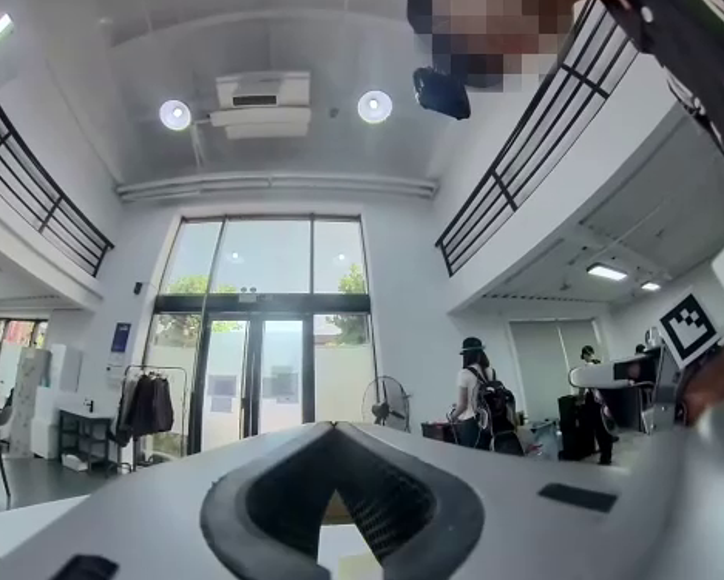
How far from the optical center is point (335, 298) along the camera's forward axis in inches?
134.84

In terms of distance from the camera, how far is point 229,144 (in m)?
3.569

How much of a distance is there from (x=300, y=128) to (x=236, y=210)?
175.2 cm

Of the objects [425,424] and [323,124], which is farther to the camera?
[323,124]

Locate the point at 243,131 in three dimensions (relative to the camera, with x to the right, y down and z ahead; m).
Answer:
(-1.792, -2.558, 3.063)

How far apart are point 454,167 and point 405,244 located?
1.539m

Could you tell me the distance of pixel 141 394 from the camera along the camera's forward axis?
1.808 metres

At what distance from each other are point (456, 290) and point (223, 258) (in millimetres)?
3624

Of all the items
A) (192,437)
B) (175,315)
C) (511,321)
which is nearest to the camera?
(192,437)

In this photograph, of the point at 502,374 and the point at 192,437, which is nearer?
the point at 192,437

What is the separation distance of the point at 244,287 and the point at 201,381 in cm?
150.1

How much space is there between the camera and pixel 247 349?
9.420 ft

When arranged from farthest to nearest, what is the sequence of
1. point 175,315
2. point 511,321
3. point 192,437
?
1. point 511,321
2. point 175,315
3. point 192,437

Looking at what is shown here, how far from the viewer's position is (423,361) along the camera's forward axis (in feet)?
10.051

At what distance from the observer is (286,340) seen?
3061 mm

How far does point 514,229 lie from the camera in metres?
2.291

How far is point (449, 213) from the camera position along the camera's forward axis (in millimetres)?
3768

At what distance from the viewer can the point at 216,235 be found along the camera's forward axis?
11.757 feet

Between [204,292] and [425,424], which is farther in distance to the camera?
[204,292]

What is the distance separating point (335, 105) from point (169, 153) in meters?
3.253

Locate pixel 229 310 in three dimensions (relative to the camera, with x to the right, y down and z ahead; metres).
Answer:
(-1.889, 0.278, 3.002)

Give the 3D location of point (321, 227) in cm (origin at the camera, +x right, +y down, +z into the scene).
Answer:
(-69.9, -112.2, 407.0)

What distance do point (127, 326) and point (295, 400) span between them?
2658 millimetres
